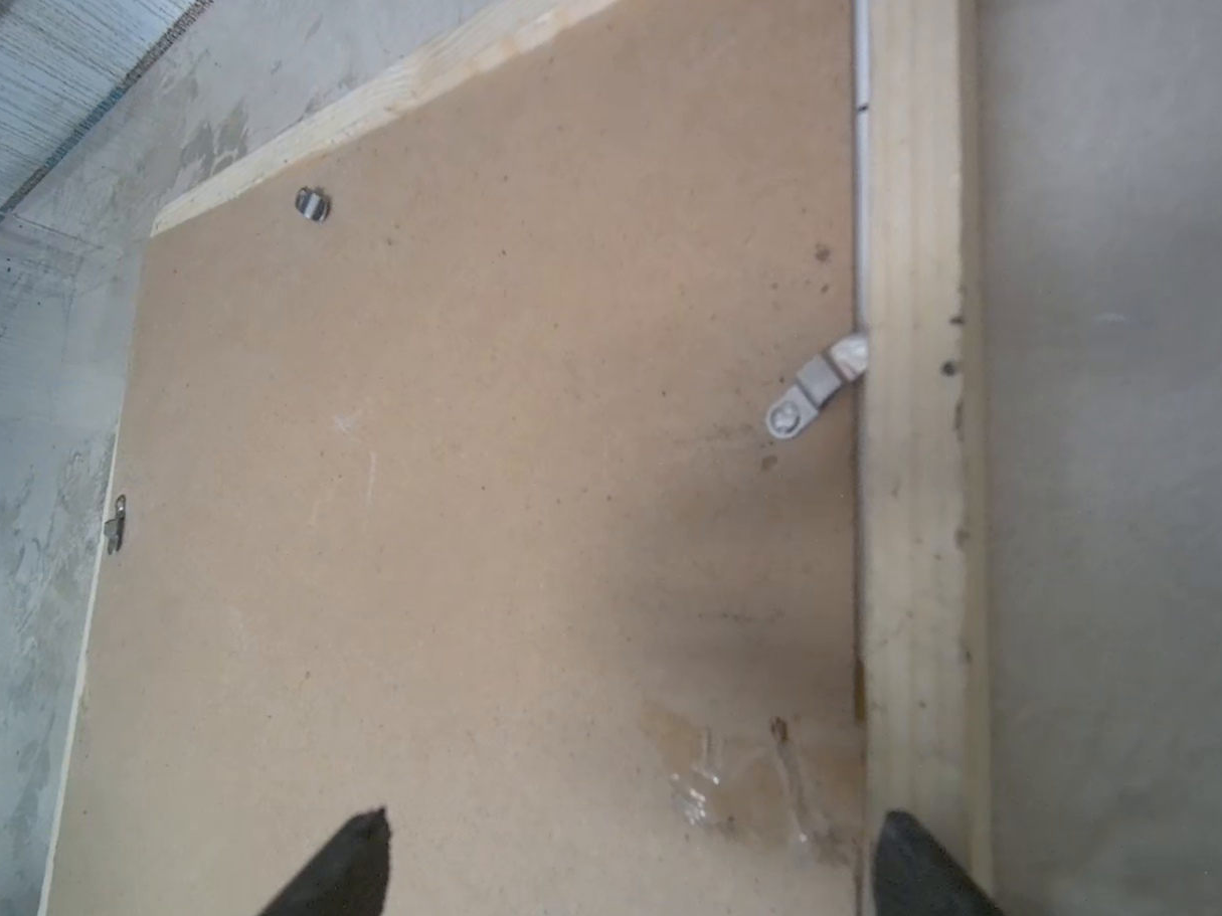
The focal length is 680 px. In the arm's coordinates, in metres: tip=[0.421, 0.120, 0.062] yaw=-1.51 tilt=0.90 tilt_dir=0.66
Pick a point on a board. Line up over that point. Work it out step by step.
Board: at (483, 568)
Going straight down, the gripper lands at: (752, 807)
Error right in the picture ~ -0.072 m
Error up in the picture ~ 0.046 m
Picture right, in the arm's axes = (cos(yaw), sin(yaw)) = (cos(-1.51), sin(-1.51)) = (0.061, -0.998)
Picture up, in the arm's axes = (-sin(yaw), cos(yaw)) = (0.998, 0.061)
Move = error right * picture right + error up * picture up = -0.072 * (0.061, -0.998) + 0.046 * (0.998, 0.061) = (0.042, 0.075) m
Target = tip + move = (0.421, 0.120) + (0.042, 0.075) = (0.463, 0.195) m
Distance to move = sqrt(0.042**2 + 0.075**2) = 0.086 m
Lined up to begin with (within 0.02 m)? 0.086 >= 0.02, so no
